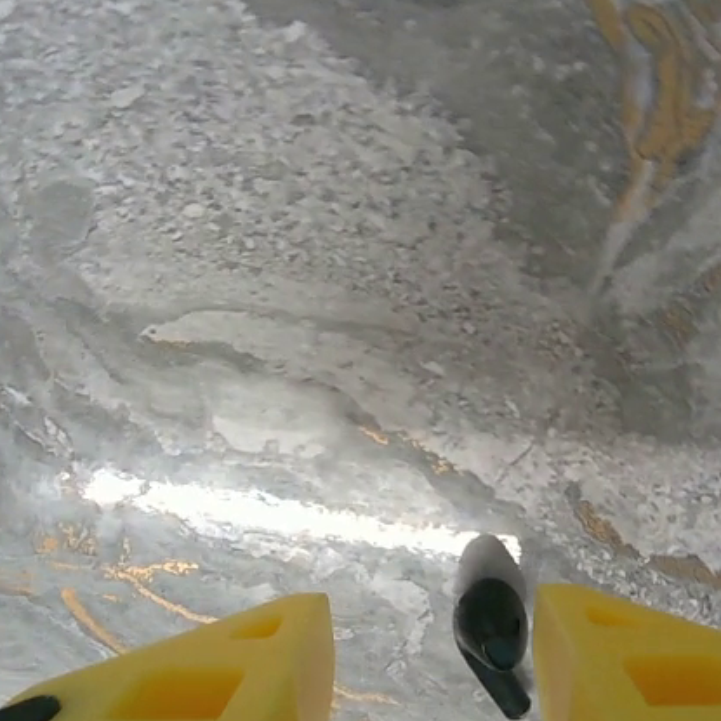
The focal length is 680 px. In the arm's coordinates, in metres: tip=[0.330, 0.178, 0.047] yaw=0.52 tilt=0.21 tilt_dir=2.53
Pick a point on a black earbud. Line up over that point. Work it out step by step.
Black earbud: at (492, 621)
Spot straight below the gripper: (446, 507)
Error right in the picture ≈ 0.008 m
Error up in the picture ≈ -0.018 m
Picture right, in the arm's axes = (cos(yaw), sin(yaw)) = (cos(0.52), sin(0.52)) = (0.868, 0.497)
Picture up, in the arm's axes = (-sin(yaw), cos(yaw)) = (-0.497, 0.868)
Move = error right · picture right + error up · picture up = 0.008 · (0.868, 0.497) + (-0.018) · (-0.497, 0.868) = (0.016, -0.012) m
Goal = tip + move = (0.330, 0.178) + (0.016, -0.012) = (0.346, 0.166) m
Distance to move = √(0.016² + (-0.012)²) = 0.02000 m
Lined up already (within 0.02 m)? 0.02000 ≥ 0.02, so no
